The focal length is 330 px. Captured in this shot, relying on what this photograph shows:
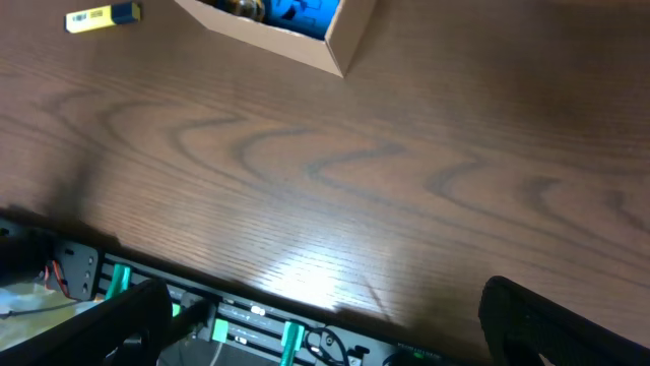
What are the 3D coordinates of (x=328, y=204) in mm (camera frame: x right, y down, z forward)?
(8, 27, 382)

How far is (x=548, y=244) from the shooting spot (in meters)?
0.33

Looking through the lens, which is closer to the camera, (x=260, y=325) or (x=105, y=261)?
(x=260, y=325)

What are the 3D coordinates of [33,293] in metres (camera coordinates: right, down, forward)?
(-0.370, 0.143, 0.418)

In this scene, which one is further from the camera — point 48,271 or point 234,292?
point 48,271

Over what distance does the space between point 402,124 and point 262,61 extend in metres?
0.19

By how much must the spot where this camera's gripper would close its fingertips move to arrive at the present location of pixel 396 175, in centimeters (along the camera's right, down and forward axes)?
(8.3, -4.2, 27.2)

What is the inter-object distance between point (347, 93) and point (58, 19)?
1.433 ft

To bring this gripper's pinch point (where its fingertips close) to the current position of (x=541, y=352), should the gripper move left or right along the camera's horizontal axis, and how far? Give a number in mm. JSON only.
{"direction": "right", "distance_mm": 45}

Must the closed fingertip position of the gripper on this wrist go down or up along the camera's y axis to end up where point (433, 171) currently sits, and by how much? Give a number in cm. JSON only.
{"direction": "up", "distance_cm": 4.6}

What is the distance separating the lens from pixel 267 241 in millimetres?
396

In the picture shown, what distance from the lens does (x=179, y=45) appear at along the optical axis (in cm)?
42.6

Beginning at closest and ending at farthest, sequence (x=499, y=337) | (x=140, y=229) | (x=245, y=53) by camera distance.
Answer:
1. (x=499, y=337)
2. (x=245, y=53)
3. (x=140, y=229)

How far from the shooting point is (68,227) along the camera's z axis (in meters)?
0.46

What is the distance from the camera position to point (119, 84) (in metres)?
0.44

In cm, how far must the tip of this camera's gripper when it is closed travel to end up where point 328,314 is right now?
30.9

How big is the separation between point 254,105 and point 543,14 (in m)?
0.33

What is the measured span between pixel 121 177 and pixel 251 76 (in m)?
0.22

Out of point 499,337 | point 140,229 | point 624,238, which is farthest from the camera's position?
point 140,229

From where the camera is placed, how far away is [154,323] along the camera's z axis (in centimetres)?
9.1

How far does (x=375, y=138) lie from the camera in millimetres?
372

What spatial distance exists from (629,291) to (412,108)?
27.8 cm

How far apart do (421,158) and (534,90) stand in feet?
0.43

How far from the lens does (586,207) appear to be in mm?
328

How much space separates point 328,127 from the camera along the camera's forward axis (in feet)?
1.26

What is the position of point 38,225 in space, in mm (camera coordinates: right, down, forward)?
(-409, 63, 470)
